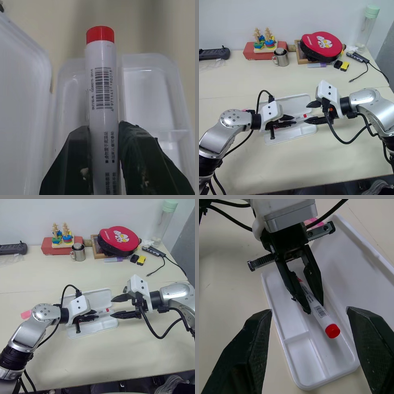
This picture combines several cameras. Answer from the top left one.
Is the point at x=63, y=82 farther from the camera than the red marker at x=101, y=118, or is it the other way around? point at x=63, y=82
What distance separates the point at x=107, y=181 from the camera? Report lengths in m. 0.085
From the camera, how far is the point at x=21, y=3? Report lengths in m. 0.236
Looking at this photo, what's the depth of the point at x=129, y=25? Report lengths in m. 0.206
